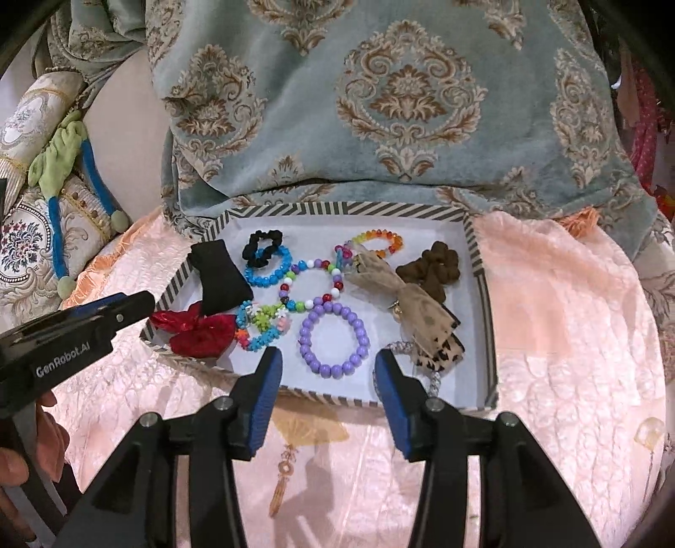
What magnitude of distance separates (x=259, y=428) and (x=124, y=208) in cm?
87.3

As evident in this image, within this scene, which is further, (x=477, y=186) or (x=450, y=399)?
(x=477, y=186)

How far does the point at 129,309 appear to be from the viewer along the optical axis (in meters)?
0.13

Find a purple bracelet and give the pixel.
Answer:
(333, 337)

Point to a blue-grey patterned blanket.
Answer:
(380, 106)

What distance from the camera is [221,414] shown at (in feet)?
0.23

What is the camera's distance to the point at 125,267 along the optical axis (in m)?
0.38

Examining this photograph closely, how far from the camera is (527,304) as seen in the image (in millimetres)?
201

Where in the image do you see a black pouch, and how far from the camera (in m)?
[220,278], 0.261 m

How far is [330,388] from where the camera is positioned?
19.4 cm

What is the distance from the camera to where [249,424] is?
0.230 feet

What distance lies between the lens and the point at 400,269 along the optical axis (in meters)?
0.24

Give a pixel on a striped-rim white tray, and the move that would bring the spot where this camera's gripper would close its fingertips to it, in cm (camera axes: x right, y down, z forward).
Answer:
[479,270], offset (14.0, -5.3, 7.8)

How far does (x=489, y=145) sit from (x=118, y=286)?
2.091 ft

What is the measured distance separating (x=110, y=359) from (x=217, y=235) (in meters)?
0.23

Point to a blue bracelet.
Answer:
[270,268]

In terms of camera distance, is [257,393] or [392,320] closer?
[257,393]

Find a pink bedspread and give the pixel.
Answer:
[570,337]

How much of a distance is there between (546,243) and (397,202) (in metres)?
0.19

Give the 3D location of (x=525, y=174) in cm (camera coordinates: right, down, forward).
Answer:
(27.8, -15.8, 25.4)

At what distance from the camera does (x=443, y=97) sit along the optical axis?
0.801 ft

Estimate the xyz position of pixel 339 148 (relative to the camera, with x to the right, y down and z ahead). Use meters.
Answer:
(0.018, -0.186, 0.309)

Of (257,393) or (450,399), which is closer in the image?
(257,393)
